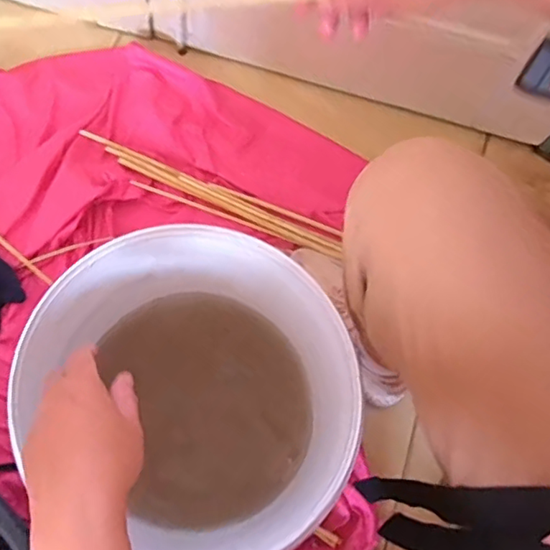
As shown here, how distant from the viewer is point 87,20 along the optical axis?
899mm

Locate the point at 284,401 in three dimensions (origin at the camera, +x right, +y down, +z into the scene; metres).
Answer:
(0.011, 0.159, 0.701)

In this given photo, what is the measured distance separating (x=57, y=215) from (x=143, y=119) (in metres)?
0.197

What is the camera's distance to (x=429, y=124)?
2.894 ft

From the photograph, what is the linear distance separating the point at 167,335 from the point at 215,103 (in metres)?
0.385

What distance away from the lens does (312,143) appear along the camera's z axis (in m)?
0.879

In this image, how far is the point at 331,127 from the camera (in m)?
0.891

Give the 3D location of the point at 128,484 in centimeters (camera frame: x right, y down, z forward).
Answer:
(-8.4, 12.0, 30.7)

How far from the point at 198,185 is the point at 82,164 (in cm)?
16.9

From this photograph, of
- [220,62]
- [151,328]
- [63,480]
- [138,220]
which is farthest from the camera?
[220,62]

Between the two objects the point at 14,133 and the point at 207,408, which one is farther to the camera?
the point at 14,133

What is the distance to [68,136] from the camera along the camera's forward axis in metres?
0.821

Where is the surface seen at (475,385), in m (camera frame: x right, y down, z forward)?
(0.130, 0.073, 0.383)

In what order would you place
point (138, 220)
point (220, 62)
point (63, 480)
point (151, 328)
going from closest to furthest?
1. point (63, 480)
2. point (151, 328)
3. point (138, 220)
4. point (220, 62)

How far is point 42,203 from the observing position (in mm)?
786

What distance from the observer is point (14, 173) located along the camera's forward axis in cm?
80.1

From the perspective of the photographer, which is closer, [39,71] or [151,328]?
[151,328]

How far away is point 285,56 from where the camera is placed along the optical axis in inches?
34.75

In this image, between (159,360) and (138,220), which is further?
(138,220)

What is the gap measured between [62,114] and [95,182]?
134mm

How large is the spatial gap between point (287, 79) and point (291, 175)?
0.161 metres

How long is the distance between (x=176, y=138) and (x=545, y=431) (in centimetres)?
64.0

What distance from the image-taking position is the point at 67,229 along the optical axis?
30.91 inches
